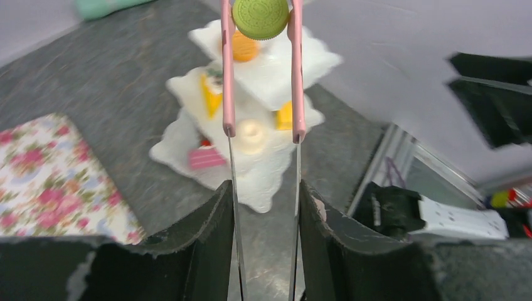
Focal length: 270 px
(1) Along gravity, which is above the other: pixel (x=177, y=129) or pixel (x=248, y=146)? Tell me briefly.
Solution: Pixel (x=248, y=146) is higher.
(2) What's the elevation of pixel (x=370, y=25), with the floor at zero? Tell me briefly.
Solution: Its height is 17.7 centimetres.
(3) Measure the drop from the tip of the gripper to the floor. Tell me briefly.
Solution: The drop is 37.2 centimetres.
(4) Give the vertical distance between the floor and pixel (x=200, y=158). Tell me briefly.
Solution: It's 3.7 centimetres up.
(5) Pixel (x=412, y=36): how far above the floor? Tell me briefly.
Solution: Its height is 21.0 centimetres.
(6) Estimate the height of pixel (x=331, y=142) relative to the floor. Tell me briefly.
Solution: Its height is 0.0 centimetres.
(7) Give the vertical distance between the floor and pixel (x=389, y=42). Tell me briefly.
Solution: Its height is 17.1 centimetres.
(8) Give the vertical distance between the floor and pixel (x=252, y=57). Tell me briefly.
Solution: It's 25.9 centimetres up.
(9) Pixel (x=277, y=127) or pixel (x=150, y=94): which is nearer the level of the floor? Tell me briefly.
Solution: It's pixel (x=150, y=94).
